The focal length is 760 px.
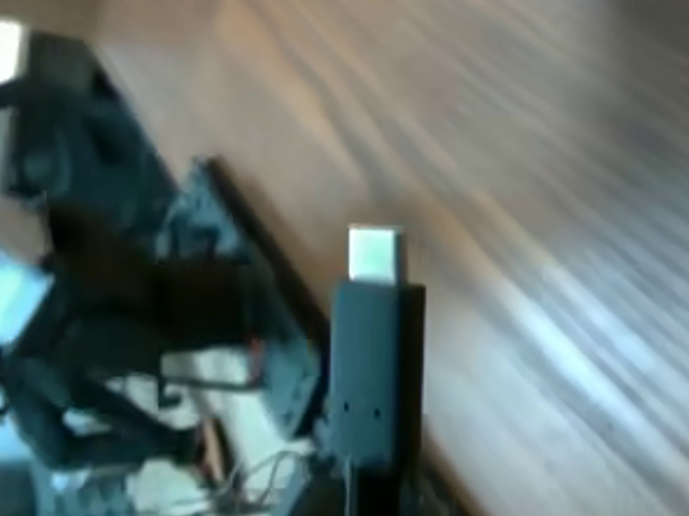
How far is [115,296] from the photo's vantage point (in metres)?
0.41

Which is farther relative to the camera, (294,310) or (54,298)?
(294,310)

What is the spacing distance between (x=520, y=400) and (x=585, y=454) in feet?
0.13

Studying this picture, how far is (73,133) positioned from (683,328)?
174.3 centimetres

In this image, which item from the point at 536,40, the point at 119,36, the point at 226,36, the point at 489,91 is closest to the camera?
the point at 536,40

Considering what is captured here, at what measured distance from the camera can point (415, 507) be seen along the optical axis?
81mm

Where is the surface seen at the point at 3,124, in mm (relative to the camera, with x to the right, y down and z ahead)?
(-807, -319, 1809)

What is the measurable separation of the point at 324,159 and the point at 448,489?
0.678 feet

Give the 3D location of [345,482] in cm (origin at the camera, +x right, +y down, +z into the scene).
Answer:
(0.0, 2.6, 8.9)

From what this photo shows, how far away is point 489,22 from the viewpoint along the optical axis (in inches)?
13.37

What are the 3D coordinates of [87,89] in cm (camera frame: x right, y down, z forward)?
(-63.1, -41.6, 186.8)

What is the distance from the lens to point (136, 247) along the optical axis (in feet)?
1.48

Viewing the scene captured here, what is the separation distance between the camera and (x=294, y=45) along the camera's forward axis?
1.609 feet

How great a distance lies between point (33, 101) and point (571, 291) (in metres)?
1.71

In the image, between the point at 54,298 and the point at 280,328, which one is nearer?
the point at 54,298

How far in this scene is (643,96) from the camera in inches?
10.72

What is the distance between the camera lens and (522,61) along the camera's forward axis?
0.32 meters

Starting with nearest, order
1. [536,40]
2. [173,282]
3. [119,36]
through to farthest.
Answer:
1. [536,40]
2. [173,282]
3. [119,36]

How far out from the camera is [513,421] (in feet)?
1.09

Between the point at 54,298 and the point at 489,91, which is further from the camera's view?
the point at 54,298

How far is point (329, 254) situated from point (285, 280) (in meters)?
0.06

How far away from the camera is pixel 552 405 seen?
31.4 cm

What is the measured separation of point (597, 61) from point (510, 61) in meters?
0.05
